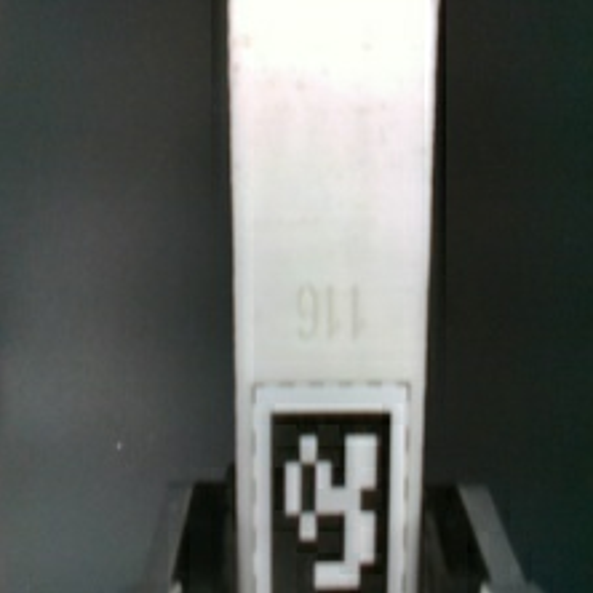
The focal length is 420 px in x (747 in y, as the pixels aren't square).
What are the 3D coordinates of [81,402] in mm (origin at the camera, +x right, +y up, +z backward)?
(-70, -19, -140)

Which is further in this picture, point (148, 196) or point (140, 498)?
point (140, 498)

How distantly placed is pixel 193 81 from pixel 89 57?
28 millimetres

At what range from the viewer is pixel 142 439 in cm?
14.6

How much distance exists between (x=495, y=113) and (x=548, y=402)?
0.080 metres

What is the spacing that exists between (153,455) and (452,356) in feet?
0.371

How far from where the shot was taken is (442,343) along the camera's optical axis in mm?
161

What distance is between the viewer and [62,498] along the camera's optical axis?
0.146 meters

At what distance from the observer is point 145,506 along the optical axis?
15.2cm

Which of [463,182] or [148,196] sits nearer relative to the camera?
[148,196]

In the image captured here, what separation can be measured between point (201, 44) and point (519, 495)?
0.554 ft

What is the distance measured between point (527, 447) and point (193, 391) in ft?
0.462

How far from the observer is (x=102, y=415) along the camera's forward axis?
14.2 cm

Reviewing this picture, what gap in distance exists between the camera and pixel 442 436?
6.73 inches

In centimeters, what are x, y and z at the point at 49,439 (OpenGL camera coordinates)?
(-8.1, -2.6, -14.1)

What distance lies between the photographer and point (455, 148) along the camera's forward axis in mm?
143

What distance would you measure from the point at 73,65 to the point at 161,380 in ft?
0.197

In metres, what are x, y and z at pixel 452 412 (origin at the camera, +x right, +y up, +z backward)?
(0.063, -0.026, -0.170)

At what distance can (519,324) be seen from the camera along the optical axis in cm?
16.6

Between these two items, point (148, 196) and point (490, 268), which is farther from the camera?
point (490, 268)

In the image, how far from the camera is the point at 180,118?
0.398ft
